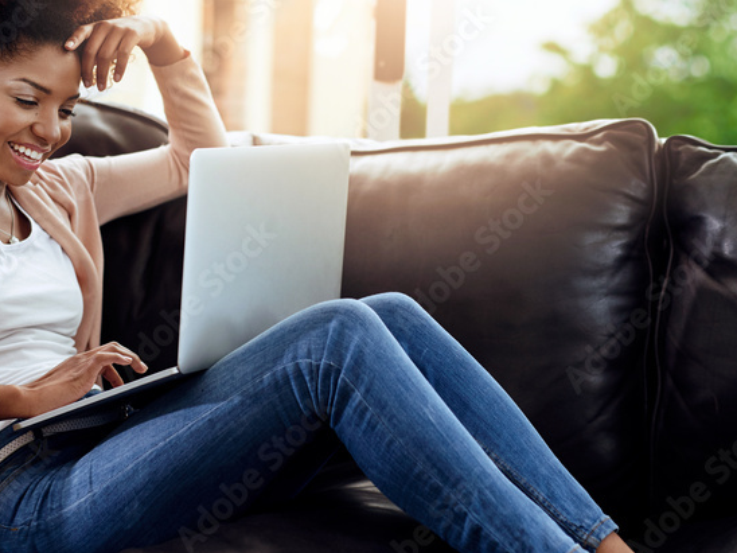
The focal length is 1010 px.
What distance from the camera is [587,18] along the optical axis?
2.96 meters

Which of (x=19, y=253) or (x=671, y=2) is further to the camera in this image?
(x=671, y=2)

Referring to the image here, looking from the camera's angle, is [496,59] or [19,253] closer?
[19,253]

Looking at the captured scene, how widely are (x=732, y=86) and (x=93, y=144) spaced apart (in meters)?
1.96

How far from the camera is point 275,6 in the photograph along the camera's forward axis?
16.3 ft

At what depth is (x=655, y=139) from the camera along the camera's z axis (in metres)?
1.59

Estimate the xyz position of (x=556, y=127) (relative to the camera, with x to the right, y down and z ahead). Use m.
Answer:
(0.30, -0.24, 1.62)

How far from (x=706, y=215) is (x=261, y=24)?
3.80 meters

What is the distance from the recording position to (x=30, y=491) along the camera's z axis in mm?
1197

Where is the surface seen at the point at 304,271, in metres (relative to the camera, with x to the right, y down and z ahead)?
(-0.08, -0.01, 1.27)

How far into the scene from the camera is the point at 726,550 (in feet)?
4.20

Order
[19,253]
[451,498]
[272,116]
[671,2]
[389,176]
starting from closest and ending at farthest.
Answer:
[451,498] → [19,253] → [389,176] → [671,2] → [272,116]

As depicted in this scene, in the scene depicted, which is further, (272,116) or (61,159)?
(272,116)

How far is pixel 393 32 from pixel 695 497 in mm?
1615

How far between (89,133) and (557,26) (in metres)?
1.67

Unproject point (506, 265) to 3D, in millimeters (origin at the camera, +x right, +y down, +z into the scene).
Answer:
(204, -16, 1517)

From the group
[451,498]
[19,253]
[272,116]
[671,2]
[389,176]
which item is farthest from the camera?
[272,116]

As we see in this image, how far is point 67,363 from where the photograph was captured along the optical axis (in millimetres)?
1205

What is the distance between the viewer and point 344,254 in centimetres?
160

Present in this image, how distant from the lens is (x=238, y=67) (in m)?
4.89

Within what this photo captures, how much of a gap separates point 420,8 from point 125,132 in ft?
4.19

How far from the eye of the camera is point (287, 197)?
1.19 metres

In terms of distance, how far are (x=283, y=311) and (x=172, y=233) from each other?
19.1 inches
